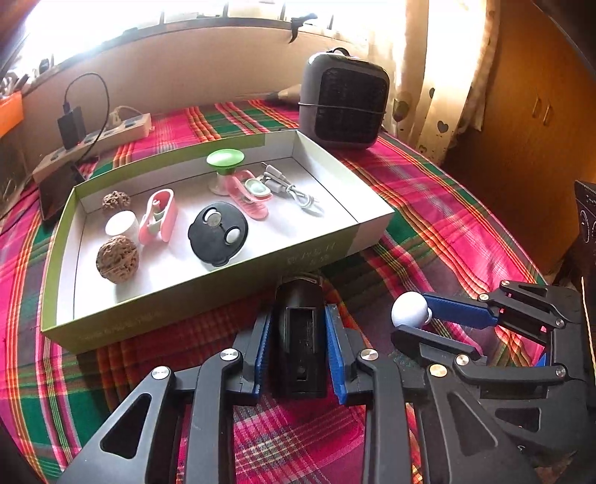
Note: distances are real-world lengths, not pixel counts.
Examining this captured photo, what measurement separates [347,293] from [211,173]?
6.75 inches

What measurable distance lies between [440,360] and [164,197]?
8.51 inches

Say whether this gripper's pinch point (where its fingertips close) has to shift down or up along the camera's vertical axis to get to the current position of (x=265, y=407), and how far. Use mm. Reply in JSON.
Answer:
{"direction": "down", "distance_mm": 42}

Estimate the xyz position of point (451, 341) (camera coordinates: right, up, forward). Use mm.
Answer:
(81, -47, 95)

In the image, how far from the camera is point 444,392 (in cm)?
5.3

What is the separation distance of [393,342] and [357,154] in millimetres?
255

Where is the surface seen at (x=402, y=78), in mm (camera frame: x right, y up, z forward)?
(215, 359, 334)

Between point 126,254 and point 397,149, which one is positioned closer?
point 126,254

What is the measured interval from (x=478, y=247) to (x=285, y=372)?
24.5 cm

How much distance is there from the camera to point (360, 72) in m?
0.205

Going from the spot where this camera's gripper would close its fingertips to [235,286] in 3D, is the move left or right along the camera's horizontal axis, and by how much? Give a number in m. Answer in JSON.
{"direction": "left", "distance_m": 0.033}

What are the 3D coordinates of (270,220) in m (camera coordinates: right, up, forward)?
(-0.022, 0.026, 0.178)

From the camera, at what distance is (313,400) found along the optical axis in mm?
100

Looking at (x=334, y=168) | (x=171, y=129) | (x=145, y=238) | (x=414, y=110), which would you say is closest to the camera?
(x=145, y=238)

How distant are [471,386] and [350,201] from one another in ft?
0.543

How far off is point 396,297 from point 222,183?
0.548 feet

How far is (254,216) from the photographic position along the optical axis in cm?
17.7

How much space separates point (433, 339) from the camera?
101 mm

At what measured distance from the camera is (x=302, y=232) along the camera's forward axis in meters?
0.175

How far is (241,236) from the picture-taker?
13.5 centimetres

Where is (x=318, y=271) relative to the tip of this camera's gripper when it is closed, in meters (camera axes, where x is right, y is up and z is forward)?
(0.014, 0.022, 0.024)

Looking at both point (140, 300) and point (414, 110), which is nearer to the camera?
point (140, 300)

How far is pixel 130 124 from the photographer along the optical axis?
0.820 feet

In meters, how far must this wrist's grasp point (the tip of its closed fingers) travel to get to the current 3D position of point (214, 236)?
0.070

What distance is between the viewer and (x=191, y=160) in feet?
0.620

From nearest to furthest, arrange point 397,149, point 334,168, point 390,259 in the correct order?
1. point 390,259
2. point 334,168
3. point 397,149

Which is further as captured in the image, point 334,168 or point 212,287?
point 334,168
